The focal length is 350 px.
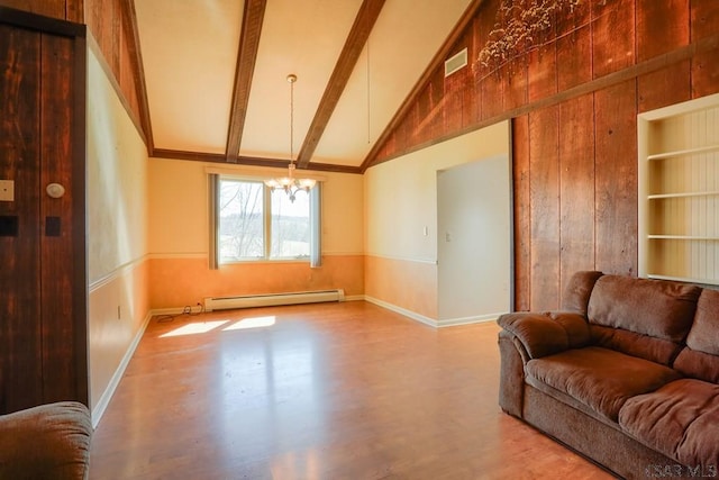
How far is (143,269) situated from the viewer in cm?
479

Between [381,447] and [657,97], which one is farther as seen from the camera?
[657,97]

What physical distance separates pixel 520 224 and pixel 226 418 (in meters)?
3.18

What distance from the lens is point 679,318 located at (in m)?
2.13

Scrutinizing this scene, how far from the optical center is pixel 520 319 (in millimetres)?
2432

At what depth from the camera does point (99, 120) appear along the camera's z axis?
2.52 m

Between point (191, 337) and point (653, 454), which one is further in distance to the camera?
point (191, 337)

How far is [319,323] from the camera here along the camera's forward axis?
5.02 metres

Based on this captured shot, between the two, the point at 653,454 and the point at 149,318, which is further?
the point at 149,318

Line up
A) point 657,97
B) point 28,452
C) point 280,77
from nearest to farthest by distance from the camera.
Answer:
point 28,452
point 657,97
point 280,77

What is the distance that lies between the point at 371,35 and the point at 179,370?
4.07 m

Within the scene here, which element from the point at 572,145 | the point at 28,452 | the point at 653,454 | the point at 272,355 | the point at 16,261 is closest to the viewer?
the point at 28,452

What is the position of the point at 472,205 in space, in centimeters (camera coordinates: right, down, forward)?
(164, -51, 515)

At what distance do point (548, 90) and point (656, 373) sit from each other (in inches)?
98.9

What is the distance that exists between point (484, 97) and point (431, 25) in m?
1.05

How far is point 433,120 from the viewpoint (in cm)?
479

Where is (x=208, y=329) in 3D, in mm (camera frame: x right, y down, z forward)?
(-1998, 1188, 4684)

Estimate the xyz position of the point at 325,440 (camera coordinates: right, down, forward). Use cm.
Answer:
(-21, 124, 219)

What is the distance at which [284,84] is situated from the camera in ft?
15.0

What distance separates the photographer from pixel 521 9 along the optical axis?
11.4ft

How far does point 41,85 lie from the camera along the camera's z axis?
2061mm

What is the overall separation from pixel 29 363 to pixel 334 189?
501 centimetres

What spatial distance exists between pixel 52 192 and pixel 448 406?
2940 millimetres
